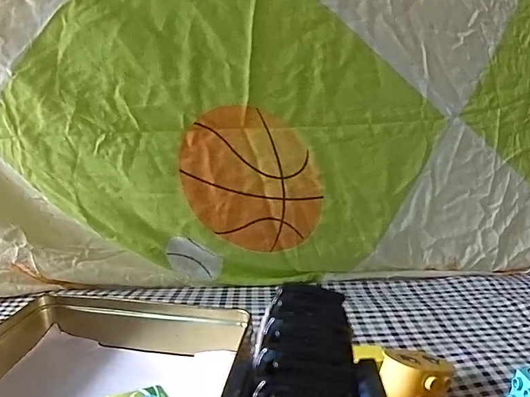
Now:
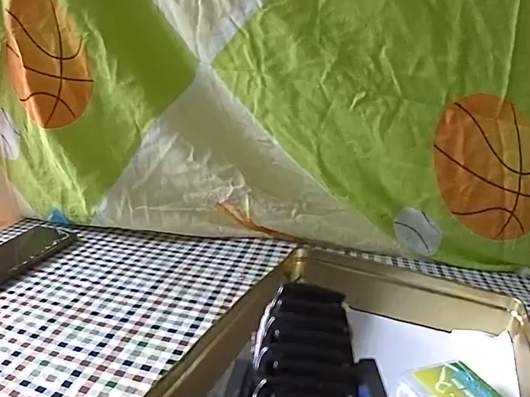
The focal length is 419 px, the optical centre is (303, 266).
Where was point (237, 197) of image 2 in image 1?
[24, 255]
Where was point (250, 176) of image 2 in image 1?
[33, 234]
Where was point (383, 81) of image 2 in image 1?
[119, 120]
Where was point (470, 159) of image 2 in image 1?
[221, 175]
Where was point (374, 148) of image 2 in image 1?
[123, 186]
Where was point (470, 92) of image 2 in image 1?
[208, 108]
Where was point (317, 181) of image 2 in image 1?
[87, 228]
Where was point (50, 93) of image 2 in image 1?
out of view
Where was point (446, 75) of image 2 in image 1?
[181, 98]
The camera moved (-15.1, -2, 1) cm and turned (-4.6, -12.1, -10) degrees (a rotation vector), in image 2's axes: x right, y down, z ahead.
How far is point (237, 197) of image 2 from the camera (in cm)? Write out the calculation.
Same point in image 1: (24, 255)
Lens distortion: too large to triangulate
Depth by eye ≈ 45.4 cm
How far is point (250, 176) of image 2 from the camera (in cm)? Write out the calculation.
Same point in image 1: (33, 234)
Lens distortion: too large to triangulate
Depth by eye ≈ 44.3 cm
